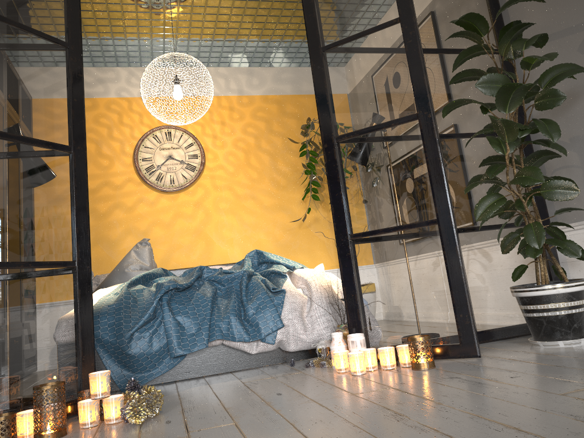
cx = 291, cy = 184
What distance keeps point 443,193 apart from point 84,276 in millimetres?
1764

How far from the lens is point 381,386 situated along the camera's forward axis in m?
2.00

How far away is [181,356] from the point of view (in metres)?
2.76

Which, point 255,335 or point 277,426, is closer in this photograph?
point 277,426

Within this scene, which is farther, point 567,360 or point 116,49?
point 116,49

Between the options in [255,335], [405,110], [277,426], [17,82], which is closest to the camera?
[277,426]

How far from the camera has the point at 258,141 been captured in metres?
5.60

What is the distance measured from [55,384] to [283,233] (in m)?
3.60

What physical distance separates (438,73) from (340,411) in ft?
7.27

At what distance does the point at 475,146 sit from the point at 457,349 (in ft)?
4.29

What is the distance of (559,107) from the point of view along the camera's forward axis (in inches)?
118

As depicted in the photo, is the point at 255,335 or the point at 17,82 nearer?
the point at 17,82

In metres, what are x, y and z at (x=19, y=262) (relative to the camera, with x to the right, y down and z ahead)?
(-1.13, 0.32, 2.10)

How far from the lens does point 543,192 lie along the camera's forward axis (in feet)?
7.99

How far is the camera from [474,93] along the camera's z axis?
126 inches

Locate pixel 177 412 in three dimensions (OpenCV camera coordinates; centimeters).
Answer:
(-46, 91, 200)

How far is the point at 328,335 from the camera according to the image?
2.93 metres

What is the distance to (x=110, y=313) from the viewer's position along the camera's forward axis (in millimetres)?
2786

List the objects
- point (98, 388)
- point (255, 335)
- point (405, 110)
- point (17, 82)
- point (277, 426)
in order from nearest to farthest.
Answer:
point (277, 426) < point (98, 388) < point (17, 82) < point (405, 110) < point (255, 335)

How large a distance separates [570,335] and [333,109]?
1.65 metres

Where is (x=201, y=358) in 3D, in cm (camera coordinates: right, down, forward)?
(-52, 100, 290)

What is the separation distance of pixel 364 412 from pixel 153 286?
1861 mm

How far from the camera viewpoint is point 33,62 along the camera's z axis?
7.76 ft
